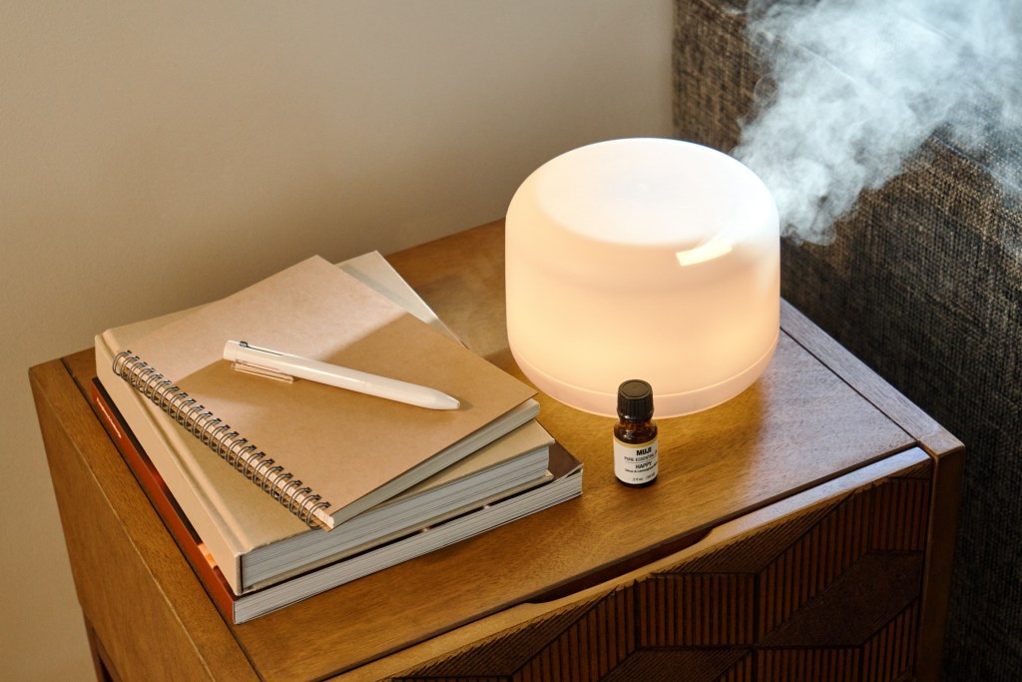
(1) how far is it the white essential oil diffuser located at (642, 275) to the stacked book located at (321, 440)
A) 8.1 in B) 16.7 in
Solution: A) 8.1 in
(2) How far does the spiral notebook lie from the point of view of this shot?
A) 186.2 in B) 39.9 in C) 86.2 in D) 18.5 in
Solution: B) 39.9 in
(3) How far does the camera sit from the stacked book located at (321, 440)?
A) 39.2 in B) 22.4 in
Solution: A) 39.2 in
(4) For pixel (365, 6) and the white pen, whose distance to the camera is larger?
A) pixel (365, 6) B) the white pen
Solution: A) pixel (365, 6)
(5) Give me the range from the camera to the essential oil bottle located at (635, 435).
A) 21.2 in B) 6.0 in C) 40.0 in D) 11.3 in
Solution: C) 40.0 in
(6) How distant is the spiral notebook located at (310, 416) from the white pen located at (332, 375)?
A) 1.2 in B) 2.2 in
Solution: A) 1.2 in
(7) Checking: how far is the white essential oil diffuser from my camera right now?
A) 21.3 in B) 39.3 in
Solution: B) 39.3 in
